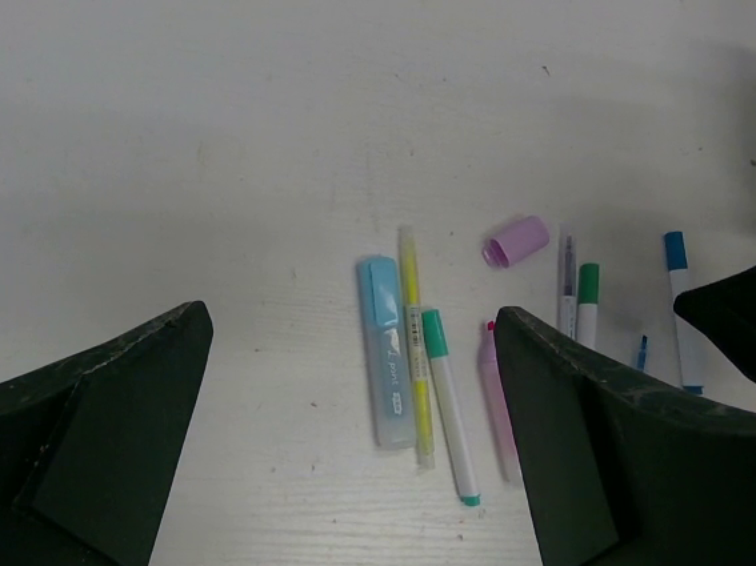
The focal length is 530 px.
The TCP must translate sideways to align with the yellow pen, by 1.4 inches to the right.
Measured at the fingertips, my distance to the teal cap at 434,329 is 7.7 inches.
The forward distance from the fingertips along the gripper's axis to the yellow pen is 3.0 inches.
